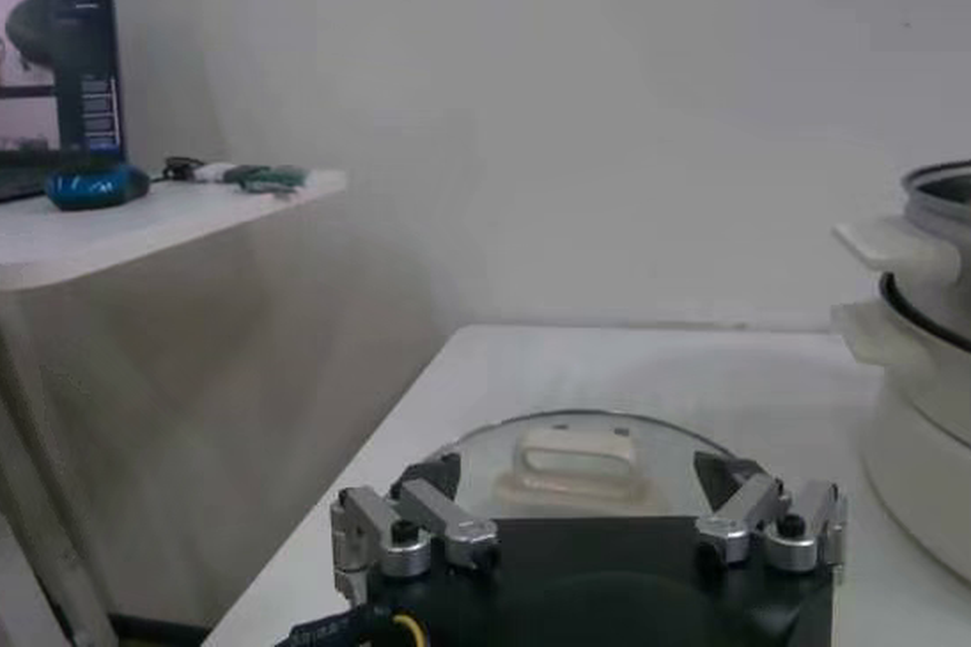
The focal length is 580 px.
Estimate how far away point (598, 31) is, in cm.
61.0
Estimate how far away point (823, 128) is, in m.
0.604
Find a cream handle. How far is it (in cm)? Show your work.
Pixel: (895, 249)
Endpoints: (835, 229), (959, 265)
Apparent size = √((959 − 835)² + (265 − 229)²) = 129 px
True size ≈ 7.8 cm
Depth = focal length × true size ÷ apparent size = 580 × 7.8 ÷ 129 = 35.1 cm
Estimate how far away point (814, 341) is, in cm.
65.8
